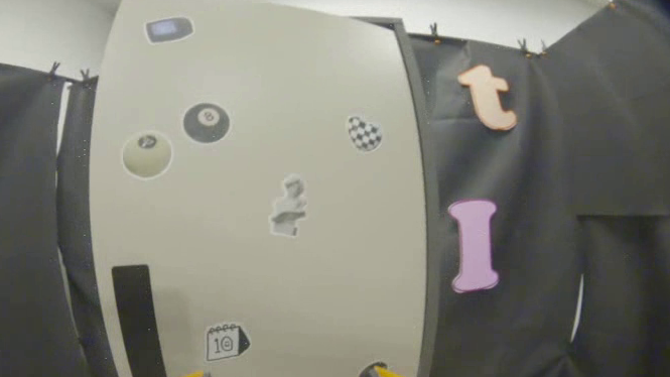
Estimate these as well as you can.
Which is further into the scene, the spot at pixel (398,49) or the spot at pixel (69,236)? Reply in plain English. Given the spot at pixel (398,49) and the spot at pixel (69,236), the farther one from the lens is the spot at pixel (69,236).
